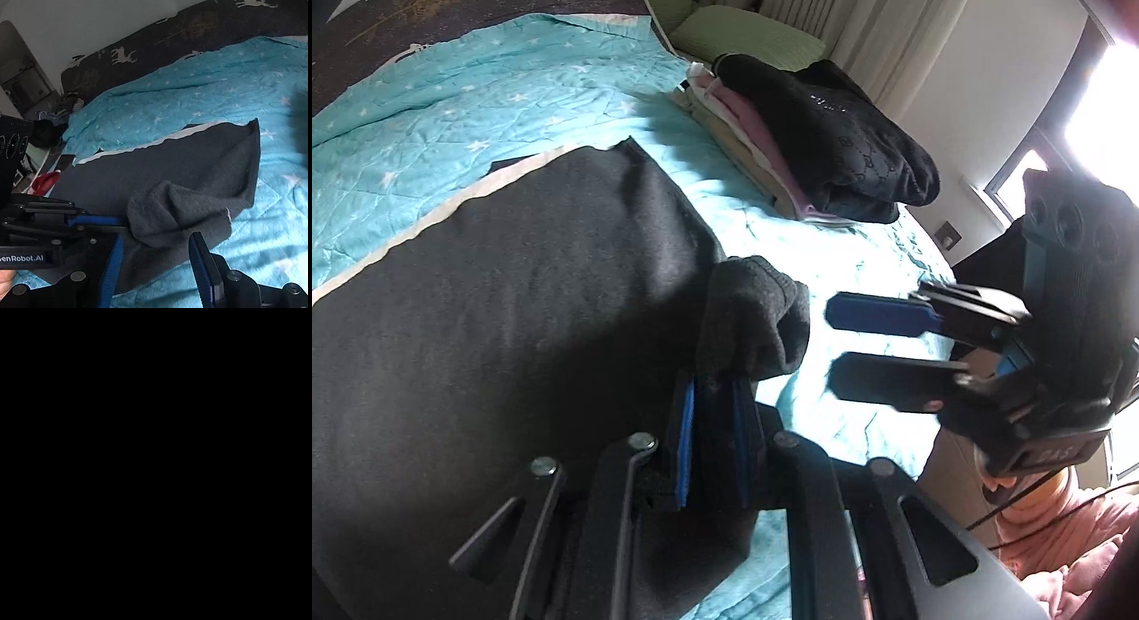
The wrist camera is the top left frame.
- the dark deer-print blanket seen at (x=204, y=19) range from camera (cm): 99.9
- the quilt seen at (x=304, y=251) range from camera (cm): 12.4
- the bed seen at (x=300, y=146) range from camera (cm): 23.1
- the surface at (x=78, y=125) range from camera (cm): 131.8
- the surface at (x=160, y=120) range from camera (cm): 51.3
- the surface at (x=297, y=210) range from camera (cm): 16.0
